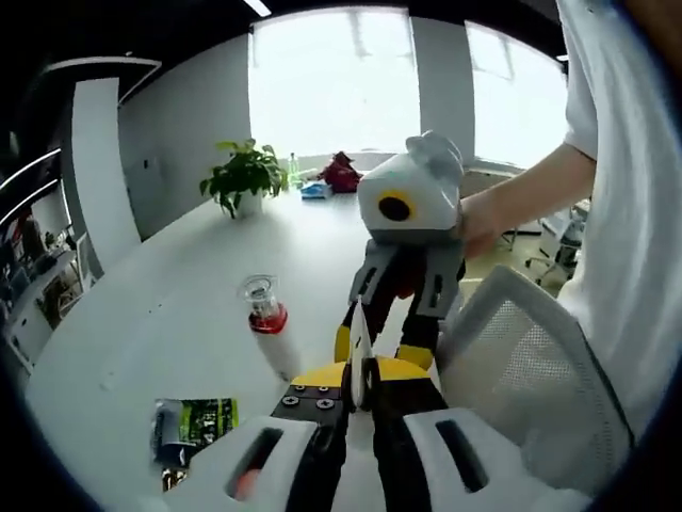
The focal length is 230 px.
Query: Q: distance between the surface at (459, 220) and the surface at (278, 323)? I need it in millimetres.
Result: 197
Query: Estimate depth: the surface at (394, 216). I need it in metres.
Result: 0.160
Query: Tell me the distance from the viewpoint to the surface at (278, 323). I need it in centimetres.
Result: 21.6
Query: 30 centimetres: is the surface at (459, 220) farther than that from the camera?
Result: No
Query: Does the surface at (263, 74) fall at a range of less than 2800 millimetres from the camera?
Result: Yes
